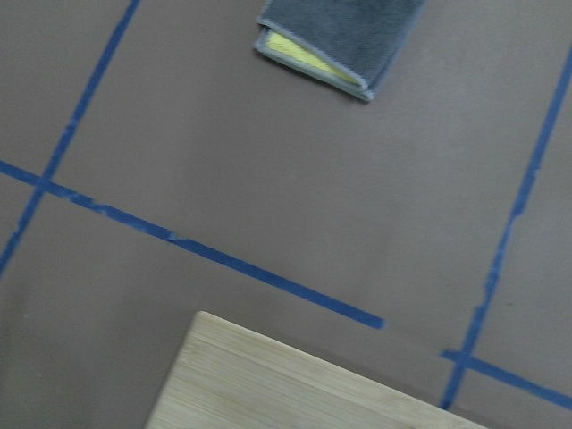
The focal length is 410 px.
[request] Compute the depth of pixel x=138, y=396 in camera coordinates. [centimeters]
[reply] 34.2 cm
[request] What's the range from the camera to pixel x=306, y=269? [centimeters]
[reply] 35.7 cm
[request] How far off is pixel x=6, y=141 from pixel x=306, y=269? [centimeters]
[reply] 29.4 cm
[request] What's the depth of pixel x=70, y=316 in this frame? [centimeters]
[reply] 35.2 cm
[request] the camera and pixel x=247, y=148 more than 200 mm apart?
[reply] yes
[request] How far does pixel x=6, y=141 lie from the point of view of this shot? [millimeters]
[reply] 373 mm
